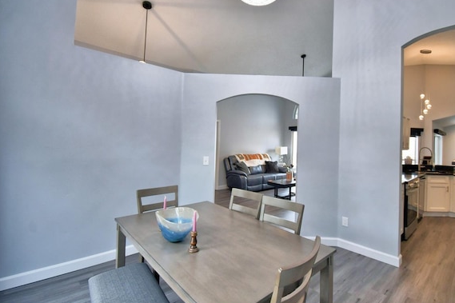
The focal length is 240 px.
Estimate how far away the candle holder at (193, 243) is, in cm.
137.1
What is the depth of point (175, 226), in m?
1.458
